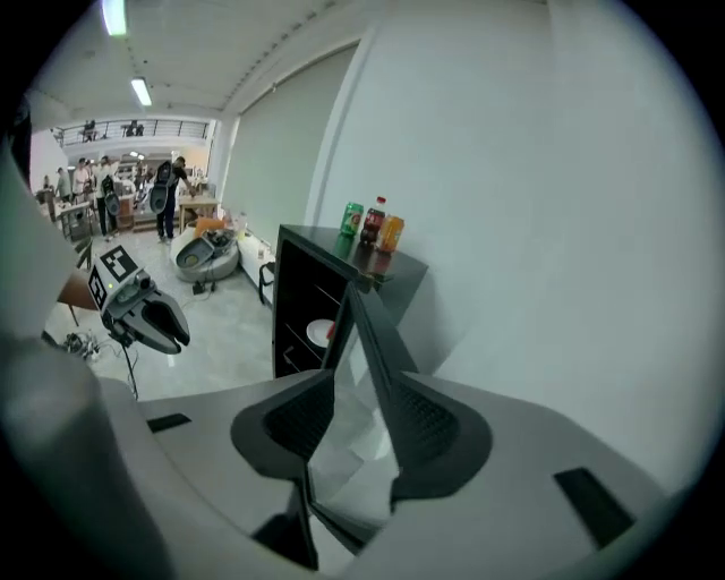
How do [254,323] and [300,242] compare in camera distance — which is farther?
[254,323]

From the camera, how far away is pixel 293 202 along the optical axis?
1.29m

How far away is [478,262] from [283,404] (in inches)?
23.83

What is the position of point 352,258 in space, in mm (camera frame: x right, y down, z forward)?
(-21, -67, 367)

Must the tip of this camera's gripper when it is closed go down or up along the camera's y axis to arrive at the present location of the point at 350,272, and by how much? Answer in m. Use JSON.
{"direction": "up", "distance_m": 0.086}

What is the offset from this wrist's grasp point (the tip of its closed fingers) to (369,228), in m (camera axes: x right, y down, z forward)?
(0.032, -0.258, 0.444)

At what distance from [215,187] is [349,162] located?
14.092 ft

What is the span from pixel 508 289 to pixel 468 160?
0.44 metres

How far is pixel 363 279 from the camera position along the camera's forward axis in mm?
290

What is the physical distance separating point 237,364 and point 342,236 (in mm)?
1272

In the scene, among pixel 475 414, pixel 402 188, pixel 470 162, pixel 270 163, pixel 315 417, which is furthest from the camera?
pixel 270 163

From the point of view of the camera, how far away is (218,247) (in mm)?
1667

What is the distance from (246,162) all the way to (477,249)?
298.5 centimetres

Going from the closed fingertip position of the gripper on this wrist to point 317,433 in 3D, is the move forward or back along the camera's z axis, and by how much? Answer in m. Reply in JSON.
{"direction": "back", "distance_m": 0.022}

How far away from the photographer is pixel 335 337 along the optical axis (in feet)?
1.13

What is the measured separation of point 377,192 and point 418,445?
775mm

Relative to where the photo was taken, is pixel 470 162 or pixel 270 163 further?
pixel 270 163

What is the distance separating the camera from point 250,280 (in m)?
2.00

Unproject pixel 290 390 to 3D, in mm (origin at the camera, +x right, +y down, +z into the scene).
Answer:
(-35, 50, 74)

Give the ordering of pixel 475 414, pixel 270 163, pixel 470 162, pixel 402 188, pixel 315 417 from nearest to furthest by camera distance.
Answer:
pixel 475 414 < pixel 315 417 < pixel 470 162 < pixel 402 188 < pixel 270 163

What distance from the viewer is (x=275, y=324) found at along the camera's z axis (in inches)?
25.05

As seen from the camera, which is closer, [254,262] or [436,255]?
[436,255]

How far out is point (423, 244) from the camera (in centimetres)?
59.5

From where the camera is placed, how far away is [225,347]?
3.790ft

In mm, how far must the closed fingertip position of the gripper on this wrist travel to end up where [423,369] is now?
710

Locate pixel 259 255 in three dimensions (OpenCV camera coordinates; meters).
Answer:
(-1.095, -0.367, 1.658)

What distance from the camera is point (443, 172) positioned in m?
0.49
